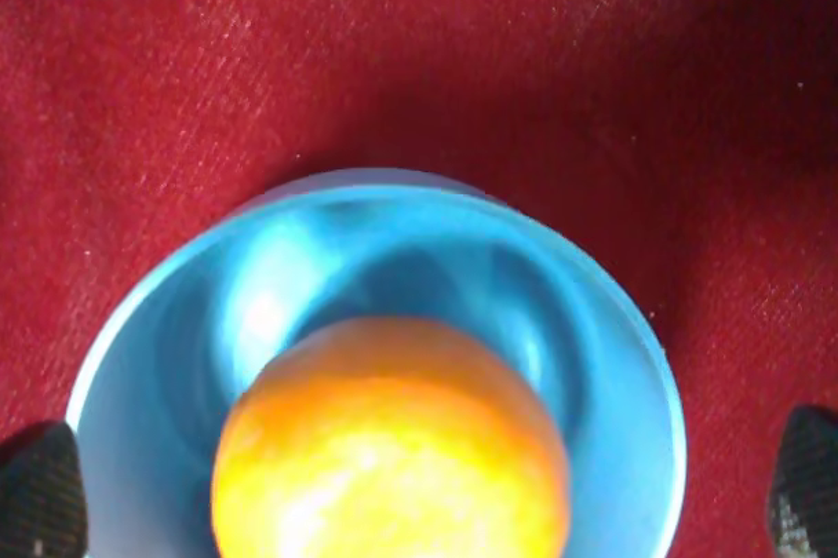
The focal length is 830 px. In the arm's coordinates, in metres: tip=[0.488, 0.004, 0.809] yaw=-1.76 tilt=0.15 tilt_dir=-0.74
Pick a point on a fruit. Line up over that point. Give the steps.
Fruit: at (390, 462)
Spot straight below the gripper: (406, 370)
Gap right in the image: about -0.004 m
Gap up in the image: about -0.013 m
Image right, in the arm's axes = (cos(yaw), sin(yaw)) = (cos(-1.76), sin(-1.76)) = (-0.188, -0.982)
Image up, in the arm's axes = (-sin(yaw), cos(yaw)) = (0.982, -0.188)
Move = gap right * image right + gap up * image up = -0.004 * (-0.188, -0.982) + (-0.013) * (0.982, -0.188) = (-0.012, 0.006) m
Target = tip + move = (0.488, 0.004) + (-0.012, 0.006) = (0.476, 0.010) m
Distance to move = sqrt((-0.012)^2 + 0.006^2) = 0.013 m
Lined up before the move (within 0.02 m)? 0.013 < 0.02, so yes
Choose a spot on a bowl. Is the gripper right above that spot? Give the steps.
Bowl: at (618, 342)
Spot straight below the gripper: (406, 370)
Gap right in the image: about 0.046 m
Gap up in the image: about -0.001 m
Image right, in the arm's axes = (cos(yaw), sin(yaw)) = (cos(-1.76), sin(-1.76)) = (-0.188, -0.982)
Image up, in the arm's axes = (-sin(yaw), cos(yaw)) = (0.982, -0.188)
Move = gap right * image right + gap up * image up = 0.046 * (-0.188, -0.982) + (-0.001) * (0.982, -0.188) = (-0.010, -0.045) m
Target = tip + move = (0.488, 0.004) + (-0.010, -0.045) = (0.478, -0.041) m
Distance to move = sqrt((-0.010)^2 + (-0.045)^2) = 0.046 m
Lined up (within 0.02 m)? 0.046 >= 0.02, so no
